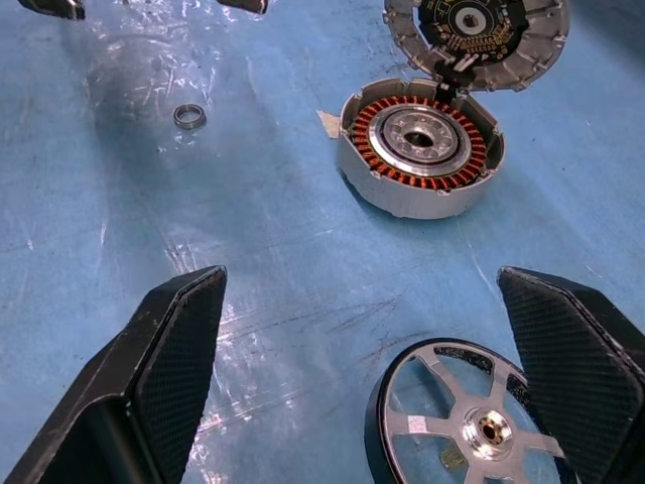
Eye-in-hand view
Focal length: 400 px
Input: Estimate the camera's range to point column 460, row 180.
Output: 0.217 m
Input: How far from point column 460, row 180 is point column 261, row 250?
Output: 0.114 m
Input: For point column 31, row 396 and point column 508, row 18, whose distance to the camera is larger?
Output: Point column 508, row 18
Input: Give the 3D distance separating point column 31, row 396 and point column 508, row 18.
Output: 0.278 m
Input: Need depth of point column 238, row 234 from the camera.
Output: 0.214 m
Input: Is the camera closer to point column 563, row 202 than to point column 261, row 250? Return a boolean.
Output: False
